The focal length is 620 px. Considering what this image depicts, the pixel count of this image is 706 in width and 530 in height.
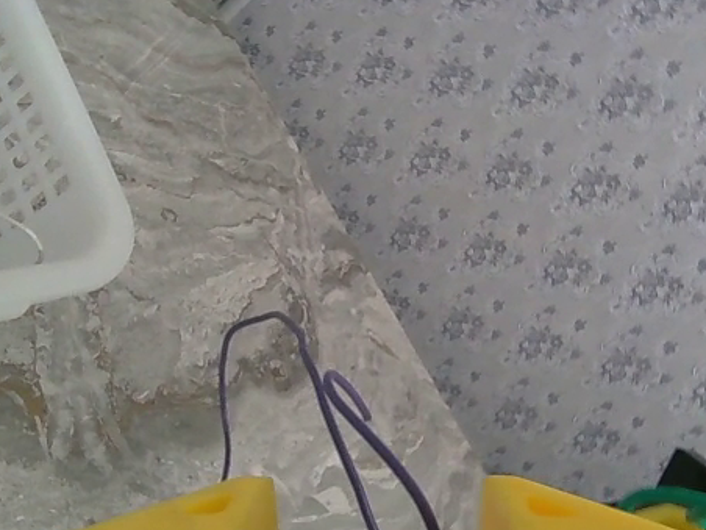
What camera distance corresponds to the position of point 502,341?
666mm

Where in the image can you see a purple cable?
[330, 404]

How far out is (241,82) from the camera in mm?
628

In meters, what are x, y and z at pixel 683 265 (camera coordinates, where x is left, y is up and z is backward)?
(-0.317, 0.000, -0.577)

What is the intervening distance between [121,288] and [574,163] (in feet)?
1.450

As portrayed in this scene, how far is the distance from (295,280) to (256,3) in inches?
14.98

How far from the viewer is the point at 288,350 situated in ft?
1.547

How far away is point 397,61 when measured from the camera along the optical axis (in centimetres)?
66.5

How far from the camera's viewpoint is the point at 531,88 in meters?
0.609

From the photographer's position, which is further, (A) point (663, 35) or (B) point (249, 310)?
(A) point (663, 35)

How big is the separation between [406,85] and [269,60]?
0.580ft

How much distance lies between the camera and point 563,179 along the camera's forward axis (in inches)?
24.06

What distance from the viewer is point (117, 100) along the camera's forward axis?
18.24 inches

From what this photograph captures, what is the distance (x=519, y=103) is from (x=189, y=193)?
343mm

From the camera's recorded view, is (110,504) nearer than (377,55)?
Yes

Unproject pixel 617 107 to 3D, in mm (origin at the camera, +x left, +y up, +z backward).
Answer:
(-252, 150, -579)

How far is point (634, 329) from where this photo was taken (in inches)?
23.80

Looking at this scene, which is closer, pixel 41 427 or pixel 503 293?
pixel 41 427
